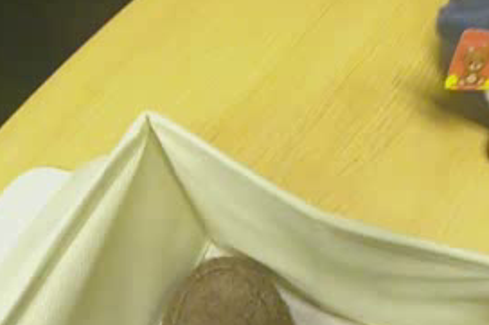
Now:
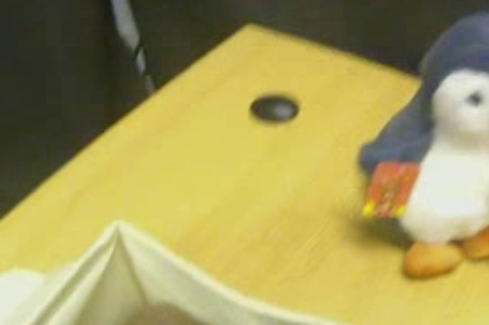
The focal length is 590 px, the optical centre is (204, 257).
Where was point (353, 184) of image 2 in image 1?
[424, 51]
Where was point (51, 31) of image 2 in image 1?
out of view
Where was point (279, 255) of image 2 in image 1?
[344, 138]
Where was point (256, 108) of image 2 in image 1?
out of view
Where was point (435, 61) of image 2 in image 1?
out of view
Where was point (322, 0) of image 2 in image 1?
out of view
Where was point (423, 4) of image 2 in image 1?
out of view
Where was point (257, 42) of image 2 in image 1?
out of view
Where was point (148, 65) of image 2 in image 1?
out of view
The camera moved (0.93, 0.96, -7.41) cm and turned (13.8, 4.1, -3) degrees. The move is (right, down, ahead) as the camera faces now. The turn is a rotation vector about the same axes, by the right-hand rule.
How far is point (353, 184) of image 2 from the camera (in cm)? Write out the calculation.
Match in image 1: (424, 51)
Lens distortion: too large to triangulate
Depth by eye ≈ 55.7 cm
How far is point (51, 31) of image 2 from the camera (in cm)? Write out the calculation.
Match in image 1: out of view, so can't triangulate
Depth by eye ≈ 86.2 cm
